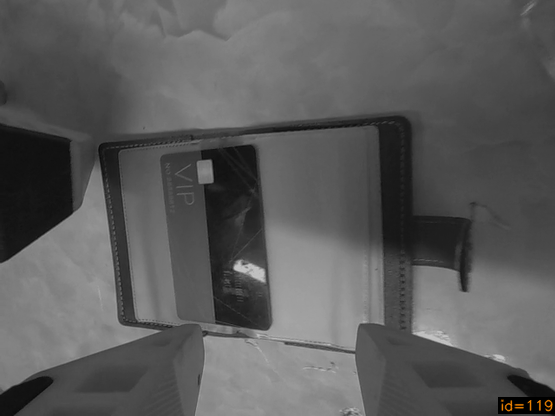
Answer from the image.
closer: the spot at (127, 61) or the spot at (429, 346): spot at (429, 346)
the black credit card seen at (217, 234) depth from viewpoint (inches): 6.8
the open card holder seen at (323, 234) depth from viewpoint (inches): 6.2
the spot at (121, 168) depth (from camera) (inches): 7.4
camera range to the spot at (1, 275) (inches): 9.4
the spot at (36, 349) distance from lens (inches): 9.3
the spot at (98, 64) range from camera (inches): 7.3
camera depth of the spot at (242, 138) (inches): 6.4
